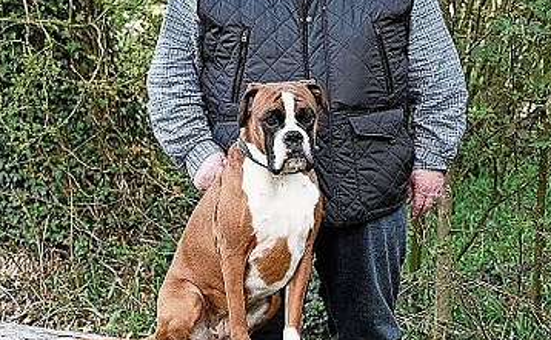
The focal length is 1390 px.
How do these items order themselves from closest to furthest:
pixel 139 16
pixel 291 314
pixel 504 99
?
pixel 291 314
pixel 504 99
pixel 139 16

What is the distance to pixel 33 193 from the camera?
7164 millimetres

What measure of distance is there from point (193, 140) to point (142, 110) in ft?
9.07

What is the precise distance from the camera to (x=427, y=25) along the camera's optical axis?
425cm

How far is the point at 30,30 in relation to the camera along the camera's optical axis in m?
6.86

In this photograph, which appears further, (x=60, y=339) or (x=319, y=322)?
(x=319, y=322)

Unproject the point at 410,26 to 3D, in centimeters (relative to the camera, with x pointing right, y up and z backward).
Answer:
(41, 44, -423)

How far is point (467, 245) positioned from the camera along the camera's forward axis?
5688 millimetres

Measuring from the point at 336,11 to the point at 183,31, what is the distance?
1.64 feet

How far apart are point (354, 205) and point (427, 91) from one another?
445 mm

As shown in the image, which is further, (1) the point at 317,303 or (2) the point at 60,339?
(1) the point at 317,303

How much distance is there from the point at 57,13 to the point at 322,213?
326 cm

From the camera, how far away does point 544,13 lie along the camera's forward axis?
16.8 ft

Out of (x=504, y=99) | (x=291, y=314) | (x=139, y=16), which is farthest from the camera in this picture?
(x=139, y=16)

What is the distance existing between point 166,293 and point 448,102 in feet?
3.45

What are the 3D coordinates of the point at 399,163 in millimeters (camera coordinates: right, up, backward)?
(377, 19, -4219)

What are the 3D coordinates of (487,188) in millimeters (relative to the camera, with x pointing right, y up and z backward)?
(1050, -92, -6865)

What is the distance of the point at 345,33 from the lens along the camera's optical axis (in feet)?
13.5

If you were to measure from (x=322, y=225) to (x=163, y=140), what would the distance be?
568mm

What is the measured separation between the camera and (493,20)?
17.4 feet

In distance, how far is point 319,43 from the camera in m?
4.10

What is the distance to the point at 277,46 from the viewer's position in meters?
4.10
